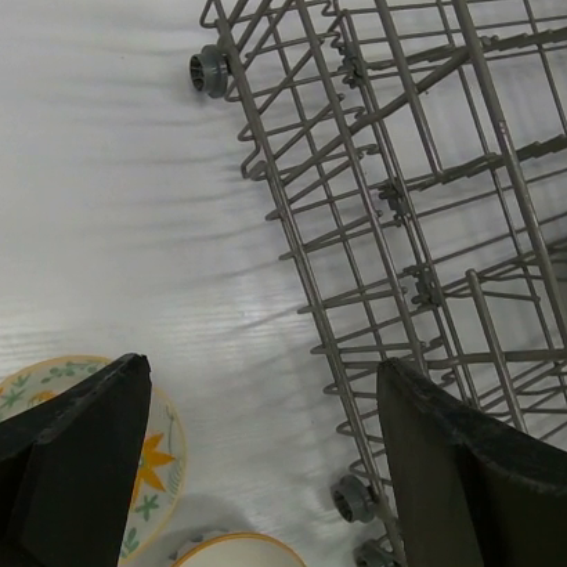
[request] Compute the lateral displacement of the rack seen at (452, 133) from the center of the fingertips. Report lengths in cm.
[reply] 15.9 right
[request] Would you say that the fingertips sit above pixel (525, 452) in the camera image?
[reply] Yes
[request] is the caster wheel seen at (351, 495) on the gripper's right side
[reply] Yes
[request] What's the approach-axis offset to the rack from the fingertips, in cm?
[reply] 34.9
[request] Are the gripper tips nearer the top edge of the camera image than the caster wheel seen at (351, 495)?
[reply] Yes
